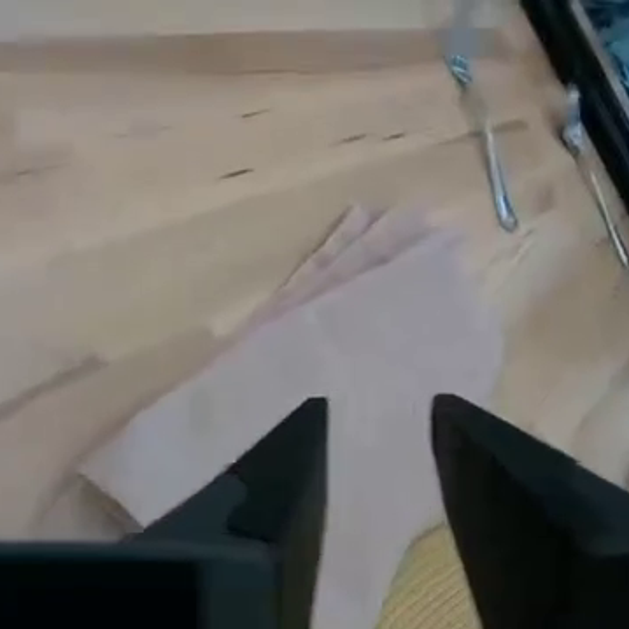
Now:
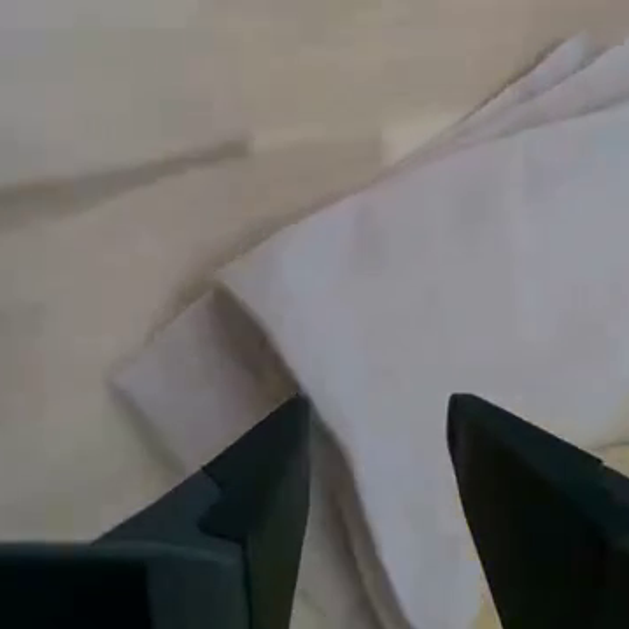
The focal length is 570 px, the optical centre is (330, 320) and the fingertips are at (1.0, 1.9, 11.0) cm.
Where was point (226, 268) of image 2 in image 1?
[88, 459]
